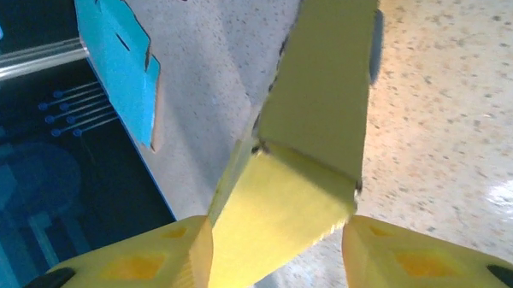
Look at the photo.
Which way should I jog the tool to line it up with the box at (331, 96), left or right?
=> right
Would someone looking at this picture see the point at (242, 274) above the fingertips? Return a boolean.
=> False
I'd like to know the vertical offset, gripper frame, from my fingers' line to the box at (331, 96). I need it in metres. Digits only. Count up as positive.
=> +0.030
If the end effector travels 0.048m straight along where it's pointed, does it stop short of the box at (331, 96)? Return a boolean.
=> False
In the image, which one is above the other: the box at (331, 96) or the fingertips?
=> The box at (331, 96)
